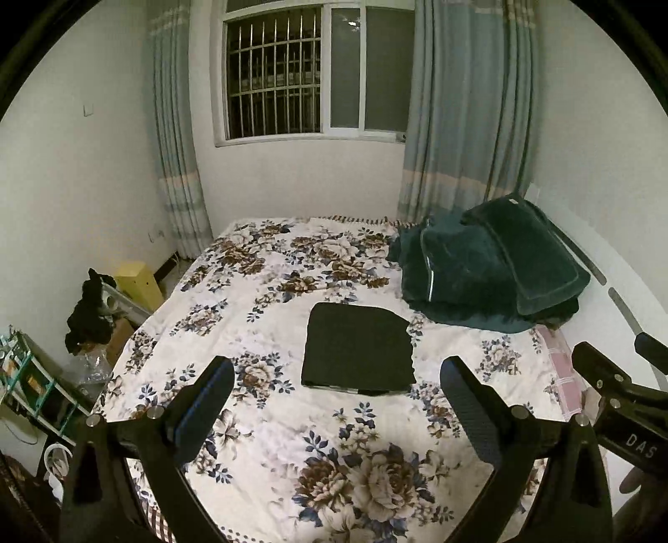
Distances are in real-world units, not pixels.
range the spot at x=259, y=360 to the spot at x=418, y=216: 125 cm
camera-nearest of the spot at x=418, y=216 and the spot at x=521, y=374: the spot at x=521, y=374
spatial distance the spot at x=163, y=236 to the spot at x=521, y=374: 233 cm
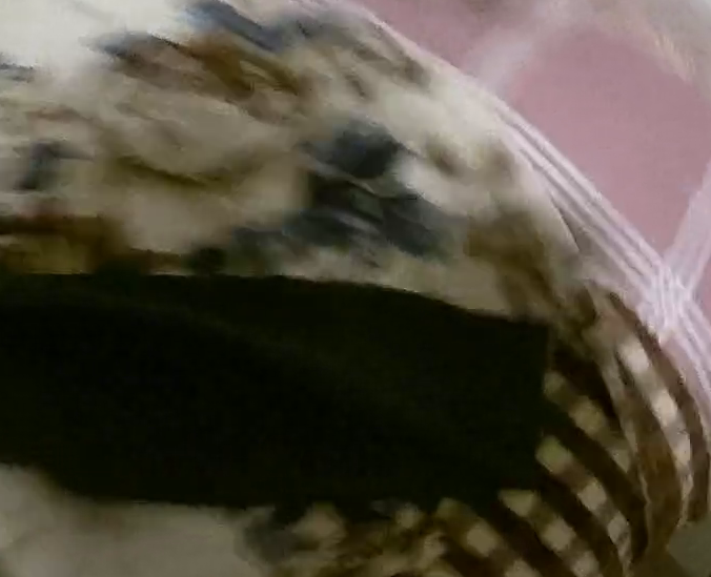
range the spot at x=276, y=402 to the spot at x=186, y=47: 20 cm
spatial distance the spot at x=176, y=472 to the spot at x=187, y=84: 19 cm
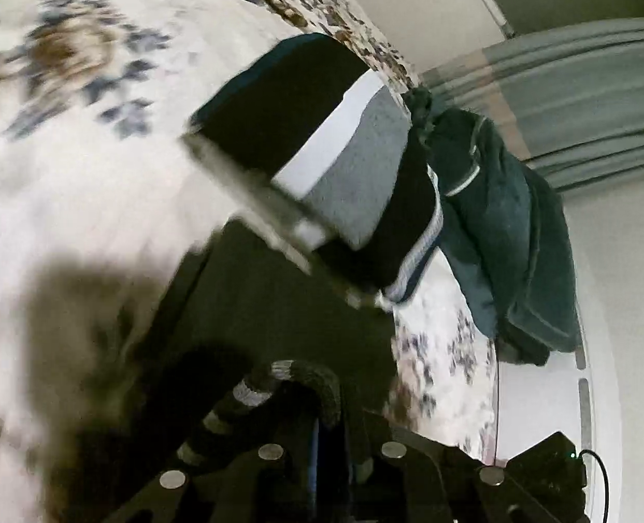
range the spot at x=533, y=71 to the spot at x=449, y=50: 36 cm
spatial distance the spot at x=524, y=264 to the spot at x=444, y=77: 86 cm
